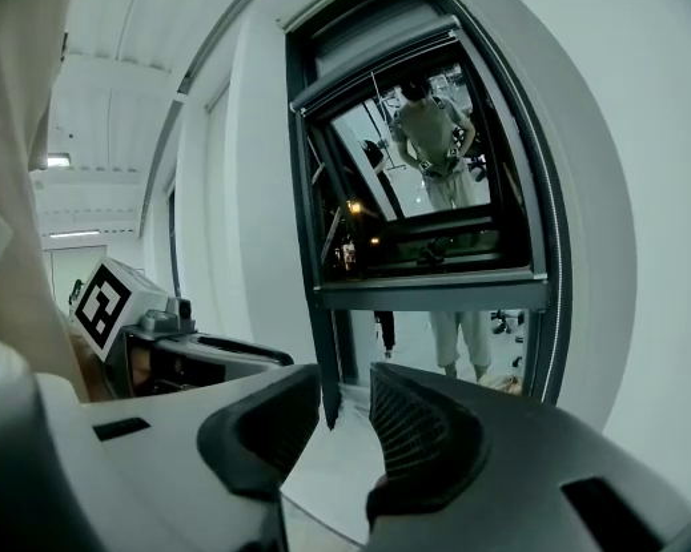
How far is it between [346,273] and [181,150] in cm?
150.9

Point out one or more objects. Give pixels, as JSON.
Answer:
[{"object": "window", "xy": [433, 193]}]

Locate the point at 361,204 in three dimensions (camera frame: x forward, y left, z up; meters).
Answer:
(1.038, -0.087, 0.388)

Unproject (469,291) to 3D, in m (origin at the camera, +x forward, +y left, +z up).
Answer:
(0.465, -0.315, -0.043)

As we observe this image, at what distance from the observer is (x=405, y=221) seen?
3.793 ft

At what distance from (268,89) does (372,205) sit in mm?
797

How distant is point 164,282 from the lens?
6.838ft

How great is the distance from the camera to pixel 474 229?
95.2 centimetres

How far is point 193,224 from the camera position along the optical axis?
111.8cm

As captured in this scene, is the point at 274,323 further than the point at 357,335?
No

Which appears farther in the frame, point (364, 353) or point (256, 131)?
point (364, 353)

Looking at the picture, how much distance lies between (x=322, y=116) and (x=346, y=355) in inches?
42.97

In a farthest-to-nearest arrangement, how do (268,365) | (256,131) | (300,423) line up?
(256,131), (268,365), (300,423)

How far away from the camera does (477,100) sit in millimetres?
464

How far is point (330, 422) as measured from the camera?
2.538 feet

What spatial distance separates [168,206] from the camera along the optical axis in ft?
7.018

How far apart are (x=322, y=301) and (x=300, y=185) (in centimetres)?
45.4

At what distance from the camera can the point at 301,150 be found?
0.715 metres
